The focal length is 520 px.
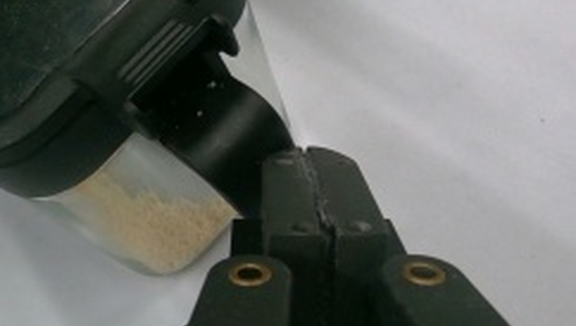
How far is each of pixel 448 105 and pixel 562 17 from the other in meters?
0.050

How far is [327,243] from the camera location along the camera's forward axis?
0.076 m

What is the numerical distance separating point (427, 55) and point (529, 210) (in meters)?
0.063

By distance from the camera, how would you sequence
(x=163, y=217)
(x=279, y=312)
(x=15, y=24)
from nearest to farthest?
1. (x=279, y=312)
2. (x=15, y=24)
3. (x=163, y=217)

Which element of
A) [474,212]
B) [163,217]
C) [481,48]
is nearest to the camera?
[163,217]

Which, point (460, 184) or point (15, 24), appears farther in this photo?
point (460, 184)

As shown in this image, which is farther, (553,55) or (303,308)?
(553,55)

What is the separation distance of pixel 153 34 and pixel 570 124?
0.130 m

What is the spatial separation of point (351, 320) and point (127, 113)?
0.049m

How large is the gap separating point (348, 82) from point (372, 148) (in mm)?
28

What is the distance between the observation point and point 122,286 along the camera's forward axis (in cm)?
16.6

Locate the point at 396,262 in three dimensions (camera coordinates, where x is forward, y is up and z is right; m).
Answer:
(0.073, -0.014, 0.015)

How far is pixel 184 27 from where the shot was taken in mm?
86

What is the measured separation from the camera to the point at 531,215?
14.9 centimetres

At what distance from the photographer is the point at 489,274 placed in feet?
0.471

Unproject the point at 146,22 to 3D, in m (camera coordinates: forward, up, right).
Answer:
(0.088, 0.024, -0.024)

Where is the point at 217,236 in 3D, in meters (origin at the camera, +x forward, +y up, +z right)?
(0.162, -0.023, -0.022)

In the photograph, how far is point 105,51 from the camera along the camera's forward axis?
0.087 m

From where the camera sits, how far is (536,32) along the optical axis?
17.7cm

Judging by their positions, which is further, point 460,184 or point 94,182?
point 460,184

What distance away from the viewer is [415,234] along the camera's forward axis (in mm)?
153

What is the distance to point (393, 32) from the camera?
190 millimetres
